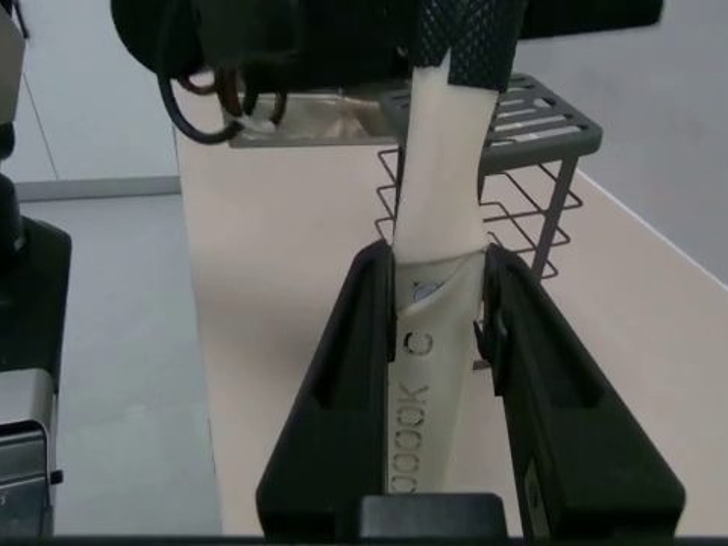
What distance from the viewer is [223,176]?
1.832 feet

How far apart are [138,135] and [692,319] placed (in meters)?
1.634

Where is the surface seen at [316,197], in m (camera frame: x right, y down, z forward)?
(-0.050, -0.080, 0.536)

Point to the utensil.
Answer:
(431, 197)

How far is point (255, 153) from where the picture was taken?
1.979 ft

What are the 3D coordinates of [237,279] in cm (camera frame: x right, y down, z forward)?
(-10.6, 0.6, 43.1)

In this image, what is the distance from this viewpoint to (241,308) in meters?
0.404

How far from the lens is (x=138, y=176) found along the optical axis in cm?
170.7

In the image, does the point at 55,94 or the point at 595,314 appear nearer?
the point at 595,314

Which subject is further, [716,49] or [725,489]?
[716,49]

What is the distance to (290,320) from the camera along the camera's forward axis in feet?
1.306

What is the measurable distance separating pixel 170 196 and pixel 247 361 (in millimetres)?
1565

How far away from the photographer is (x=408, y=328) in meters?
0.108

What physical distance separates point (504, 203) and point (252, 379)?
1.129ft

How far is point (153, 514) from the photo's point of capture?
994 millimetres

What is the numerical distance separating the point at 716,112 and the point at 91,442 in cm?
128.6

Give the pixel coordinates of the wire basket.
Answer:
[531,152]

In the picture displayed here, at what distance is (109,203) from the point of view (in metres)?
1.781

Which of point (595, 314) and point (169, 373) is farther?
point (169, 373)
